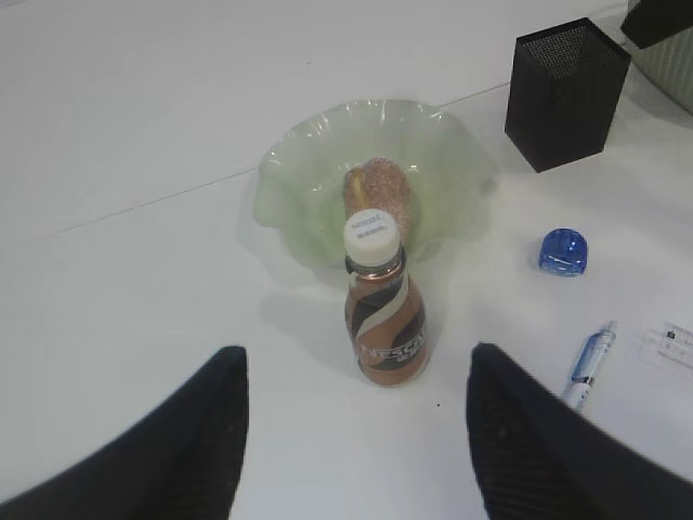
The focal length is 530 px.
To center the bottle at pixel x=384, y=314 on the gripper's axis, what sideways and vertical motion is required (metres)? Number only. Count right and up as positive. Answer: 0.020, -0.091
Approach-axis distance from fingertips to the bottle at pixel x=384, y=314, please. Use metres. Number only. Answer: 0.197
